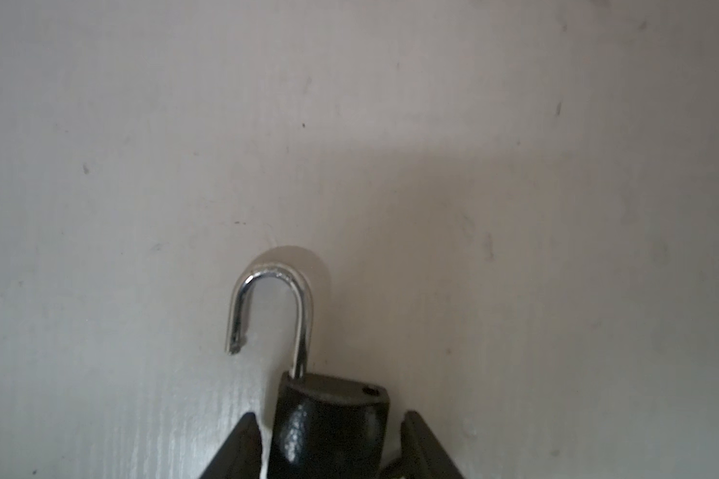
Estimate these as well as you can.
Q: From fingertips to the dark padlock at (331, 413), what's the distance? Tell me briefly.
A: From the end effector fingertips to the dark padlock at (331, 413) it is 0.7 centimetres.
